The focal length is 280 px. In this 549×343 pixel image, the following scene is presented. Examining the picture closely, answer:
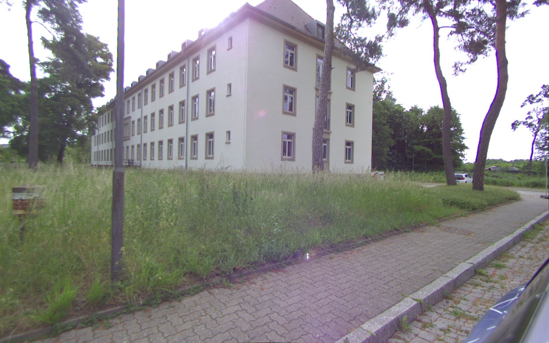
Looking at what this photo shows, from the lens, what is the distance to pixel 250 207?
5.19 m

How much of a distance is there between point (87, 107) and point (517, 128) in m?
80.5

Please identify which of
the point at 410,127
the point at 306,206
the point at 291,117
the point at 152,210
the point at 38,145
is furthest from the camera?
the point at 410,127

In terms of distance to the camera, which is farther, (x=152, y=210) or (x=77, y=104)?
(x=77, y=104)

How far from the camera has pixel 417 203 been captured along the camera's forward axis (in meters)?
8.51

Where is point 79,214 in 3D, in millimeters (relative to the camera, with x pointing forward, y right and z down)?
(3709, -2495, 581)

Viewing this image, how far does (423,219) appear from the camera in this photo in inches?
288

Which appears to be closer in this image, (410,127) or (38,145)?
(38,145)

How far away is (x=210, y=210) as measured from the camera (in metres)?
5.52

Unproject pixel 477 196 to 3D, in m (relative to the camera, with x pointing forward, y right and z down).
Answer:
(11.78, 8.59, 1.15)

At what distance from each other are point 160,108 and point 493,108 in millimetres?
30590

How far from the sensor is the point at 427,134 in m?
68.3

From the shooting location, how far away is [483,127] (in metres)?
14.9

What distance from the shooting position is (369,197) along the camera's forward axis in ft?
24.1

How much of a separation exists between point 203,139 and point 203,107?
275cm

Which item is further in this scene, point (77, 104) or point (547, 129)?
point (547, 129)

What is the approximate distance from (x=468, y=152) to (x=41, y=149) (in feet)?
256

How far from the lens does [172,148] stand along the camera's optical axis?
29.9 m

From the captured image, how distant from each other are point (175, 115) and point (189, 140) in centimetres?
441

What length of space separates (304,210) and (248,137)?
14.0 meters

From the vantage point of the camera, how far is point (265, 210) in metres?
6.47

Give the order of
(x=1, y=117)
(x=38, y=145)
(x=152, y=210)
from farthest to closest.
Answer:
(x=38, y=145), (x=1, y=117), (x=152, y=210)

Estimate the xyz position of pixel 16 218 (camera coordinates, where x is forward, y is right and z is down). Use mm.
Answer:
(3110, -2785, 528)
